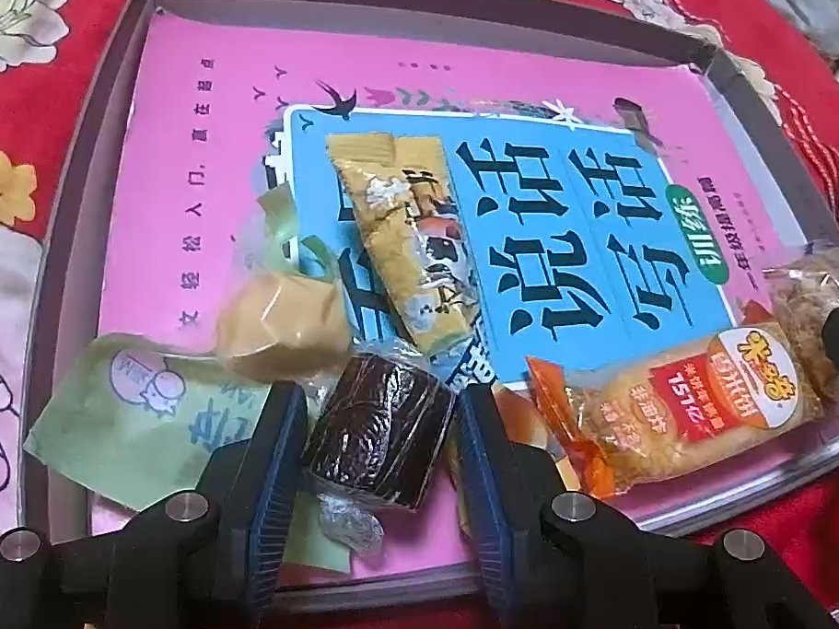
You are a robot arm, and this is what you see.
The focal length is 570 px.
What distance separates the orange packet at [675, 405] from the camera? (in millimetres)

It's roughly 139 millimetres from the lens.

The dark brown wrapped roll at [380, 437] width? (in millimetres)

About 27 millimetres.

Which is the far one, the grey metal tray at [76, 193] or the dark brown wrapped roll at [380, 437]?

I think the grey metal tray.

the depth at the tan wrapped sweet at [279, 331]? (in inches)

Looks like 5.0 inches.

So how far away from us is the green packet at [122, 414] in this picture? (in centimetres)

I'd estimate 11.5 centimetres.

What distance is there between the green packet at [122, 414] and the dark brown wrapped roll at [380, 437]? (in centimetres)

5.8 centimetres or so.

